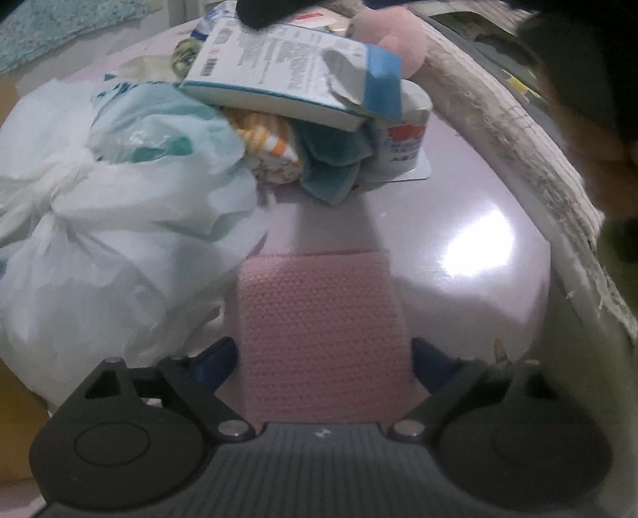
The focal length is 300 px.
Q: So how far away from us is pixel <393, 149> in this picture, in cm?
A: about 18.5 cm
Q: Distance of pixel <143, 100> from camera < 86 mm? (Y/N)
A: N
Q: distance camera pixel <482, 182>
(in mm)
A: about 224 mm
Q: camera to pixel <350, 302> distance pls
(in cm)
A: about 13.2 cm
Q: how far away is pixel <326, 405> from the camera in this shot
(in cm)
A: about 11.6 cm
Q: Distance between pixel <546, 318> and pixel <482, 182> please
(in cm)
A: about 12.7 cm
